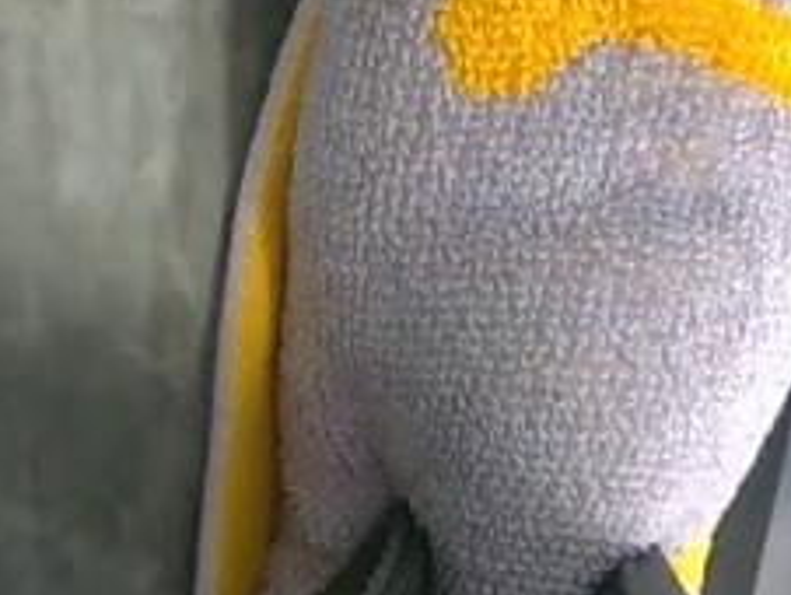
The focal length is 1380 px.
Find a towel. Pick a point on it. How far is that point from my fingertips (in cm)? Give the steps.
Where the fingertips would meet: pixel (518, 546), depth ≈ 14.9 cm
Towel: pixel (551, 201), depth ≈ 12.3 cm
Forward = object depth - fingertip depth = 12.3 - 14.9 = -2.6 cm
Right of the fingertips ≈ 0.4 cm
Down from the fingertips ≈ -3.4 cm
Straight-line distance = sqrt(forward^2 + right^2 + down^2) = sqrt((-2.6)^2 + 0.4^2 + (-3.4)^2) = 4.3 cm
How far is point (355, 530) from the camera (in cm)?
13.5
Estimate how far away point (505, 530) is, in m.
0.128
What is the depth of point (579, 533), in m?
0.128
